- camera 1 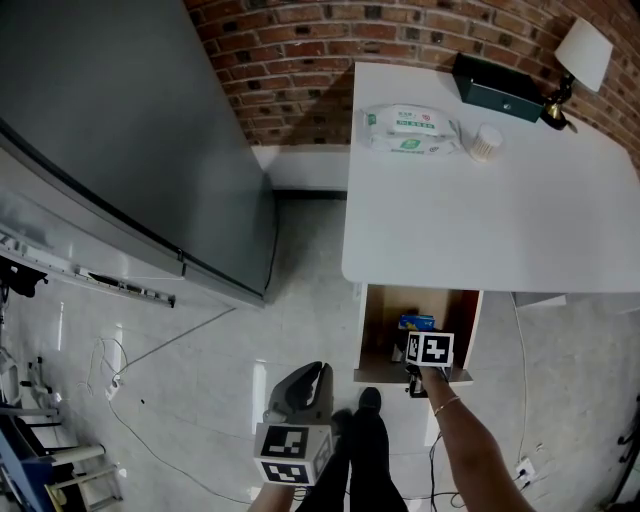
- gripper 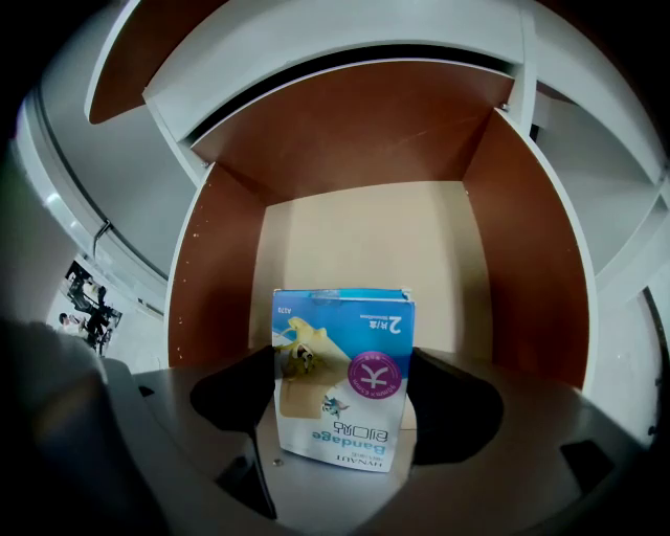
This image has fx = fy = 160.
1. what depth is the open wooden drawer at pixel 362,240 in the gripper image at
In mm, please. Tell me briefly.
158 millimetres or so.
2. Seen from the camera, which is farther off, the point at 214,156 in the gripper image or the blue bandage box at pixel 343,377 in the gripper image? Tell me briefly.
Farther: the point at 214,156 in the gripper image
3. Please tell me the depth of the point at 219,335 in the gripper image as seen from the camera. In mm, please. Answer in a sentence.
I'd estimate 130 millimetres.
